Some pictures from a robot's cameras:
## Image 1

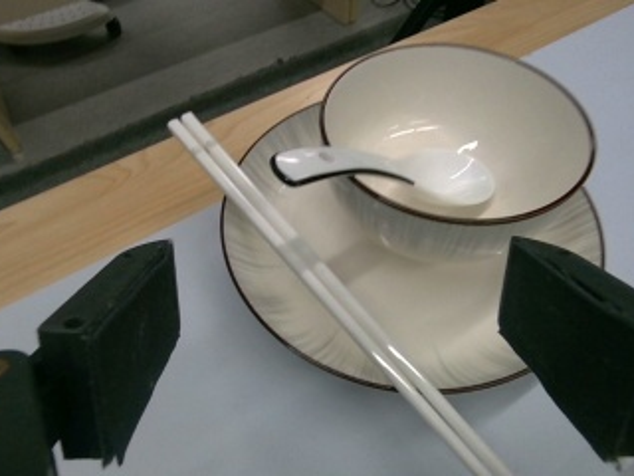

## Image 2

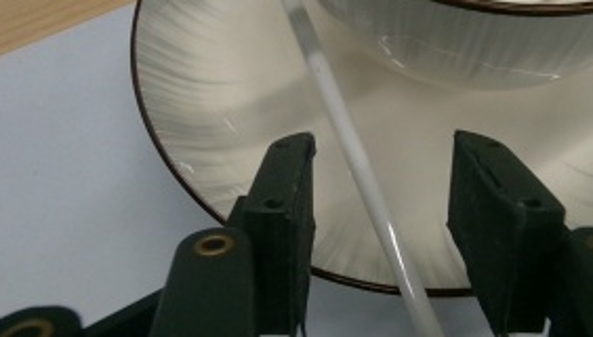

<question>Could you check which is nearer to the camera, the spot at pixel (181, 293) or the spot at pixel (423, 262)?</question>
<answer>spot at pixel (181, 293)</answer>
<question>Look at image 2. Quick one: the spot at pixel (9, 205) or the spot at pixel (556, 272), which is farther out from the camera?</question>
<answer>spot at pixel (9, 205)</answer>
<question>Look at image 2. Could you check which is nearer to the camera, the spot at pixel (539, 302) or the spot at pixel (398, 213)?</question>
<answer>spot at pixel (539, 302)</answer>
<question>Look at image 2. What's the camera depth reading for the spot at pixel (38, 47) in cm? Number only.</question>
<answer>18.9</answer>
